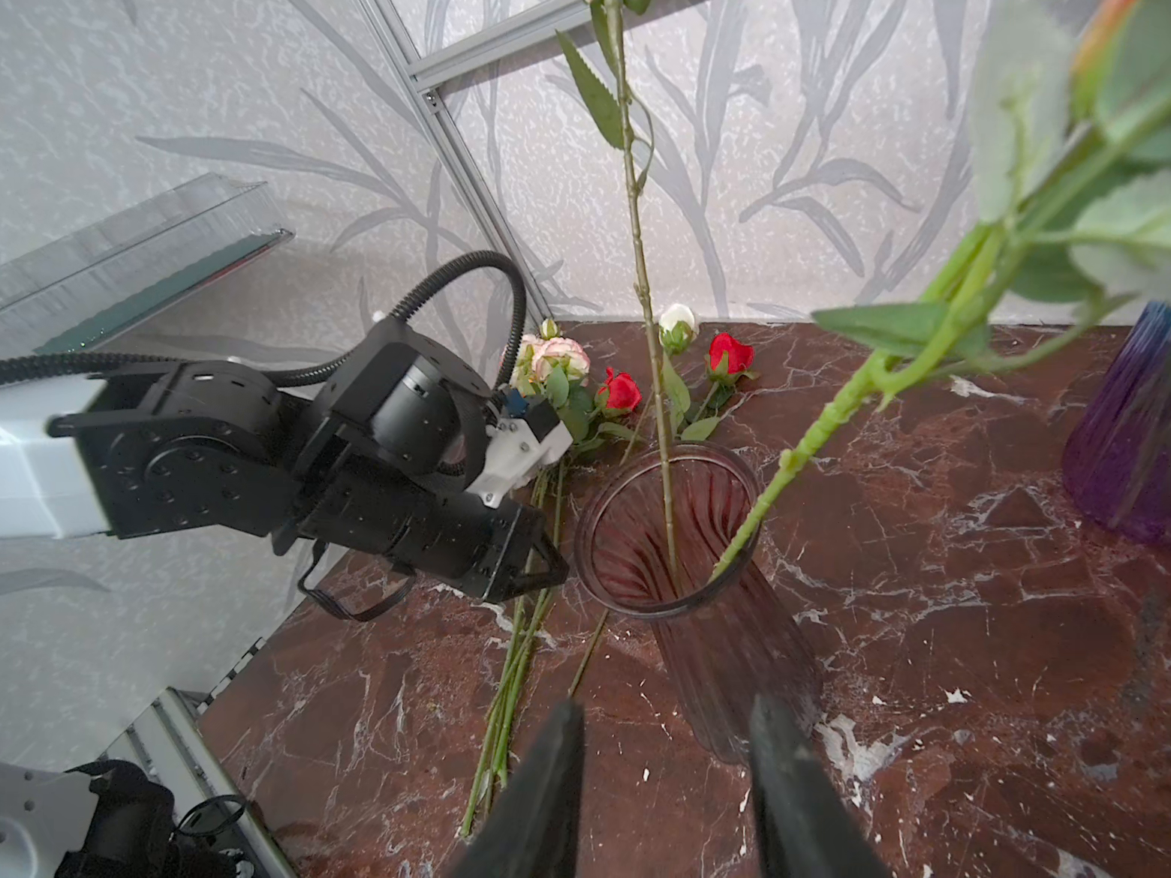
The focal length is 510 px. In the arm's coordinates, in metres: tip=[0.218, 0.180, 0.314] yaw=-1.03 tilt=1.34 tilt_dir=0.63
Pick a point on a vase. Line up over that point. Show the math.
Vase: pixel (621, 557)
Going straight down, the gripper lands: below the picture
Offset right in the picture: about -0.061 m
Offset up in the picture: about 0.129 m
Picture right, in the arm's axes = (cos(yaw), sin(yaw)) = (cos(-1.03), sin(-1.03)) = (0.515, -0.857)
Picture up, in the arm's axes = (-sin(yaw), cos(yaw)) = (0.857, 0.515)
Move = offset right * picture right + offset up * picture up = -0.061 * (0.515, -0.857) + 0.129 * (0.857, 0.515) = (0.079, 0.119) m
Goal = tip + move = (0.218, 0.180) + (0.079, 0.119) = (0.297, 0.299) m
Distance to move = sqrt(0.079^2 + 0.119^2) = 0.143 m
Lined up already (within 0.02 m)? 0.143 >= 0.02, so no
